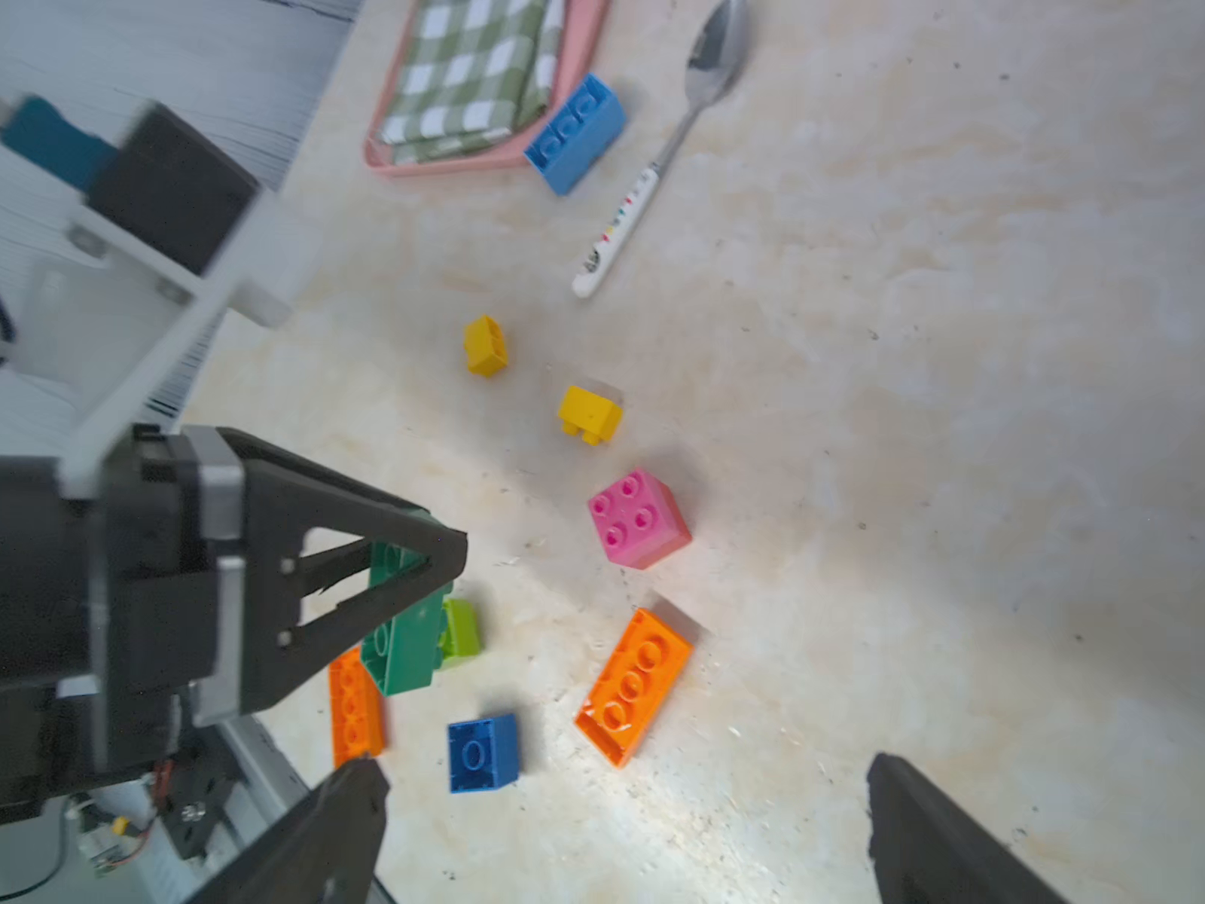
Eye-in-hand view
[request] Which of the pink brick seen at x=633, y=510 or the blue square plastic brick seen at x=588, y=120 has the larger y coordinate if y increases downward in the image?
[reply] the pink brick
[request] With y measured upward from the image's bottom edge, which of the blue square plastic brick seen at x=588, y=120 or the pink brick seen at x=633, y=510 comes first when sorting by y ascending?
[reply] the pink brick
